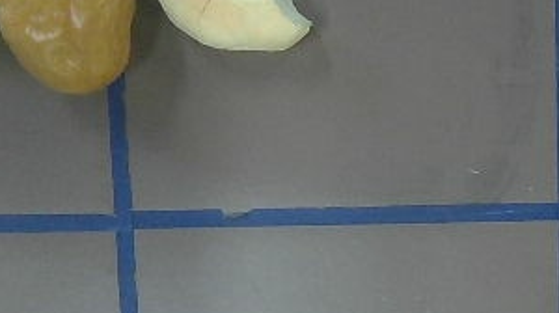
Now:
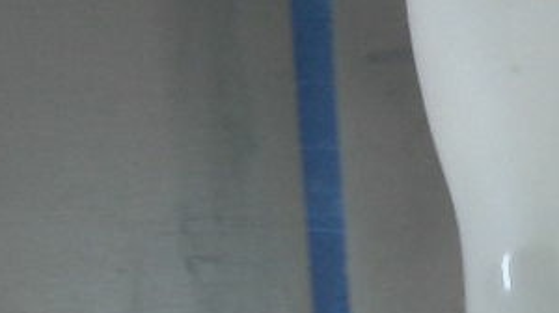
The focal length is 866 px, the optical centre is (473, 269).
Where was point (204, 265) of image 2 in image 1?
[505, 87]
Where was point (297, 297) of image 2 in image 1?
[549, 102]
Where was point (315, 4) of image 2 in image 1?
out of view
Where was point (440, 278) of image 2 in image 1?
out of view
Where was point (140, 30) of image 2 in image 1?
out of view
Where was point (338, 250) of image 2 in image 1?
out of view
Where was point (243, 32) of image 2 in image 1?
out of view
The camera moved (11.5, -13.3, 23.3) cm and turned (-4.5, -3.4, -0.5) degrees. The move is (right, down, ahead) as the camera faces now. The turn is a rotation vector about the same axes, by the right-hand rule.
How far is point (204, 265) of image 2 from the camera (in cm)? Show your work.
Same point in image 1: (505, 87)
Lens distortion: small
Corrected for the turn = (505, 87) rotated by (4.5, 3.4, 0.5) degrees = (560, 14)
Shift in x = 560 − 204 = 356 px
Pixels from centre = 560 − 473 = 87 px
Depth = (focal length × move right − pixels from centre × move ahead) / shift = (866 × 11.5 − 87 × 23.3) / 356 = (9959 − 2027.1) / 356 = 7931.9 / 356 = 22.3 cm
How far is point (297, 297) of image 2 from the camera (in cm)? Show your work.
Same point in image 1: (549, 102)
Lens distortion: small
Corrected for the turn = (549, 102) rotated by (4.5, 3.4, 0.5) degrees = (605, 30)
Shift in x = 605 − 297 = 308 px
Pixels from centre = 605 − 473 = 132 px
Depth = (focal length × move right − pixels from centre × move ahead) / shift = (866 × 11.5 − 132 × 23.3) / 308 = (9959 − 3075.6) / 308 = 6883.4 / 308 = 22.3 cm
